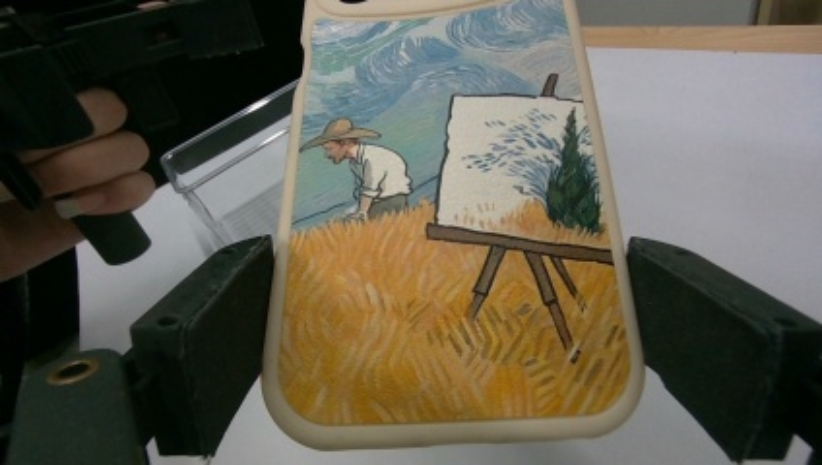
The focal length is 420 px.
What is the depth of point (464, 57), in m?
0.100
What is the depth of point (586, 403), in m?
0.076
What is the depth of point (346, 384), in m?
0.078
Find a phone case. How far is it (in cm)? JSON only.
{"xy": [452, 336], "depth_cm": 8.0}
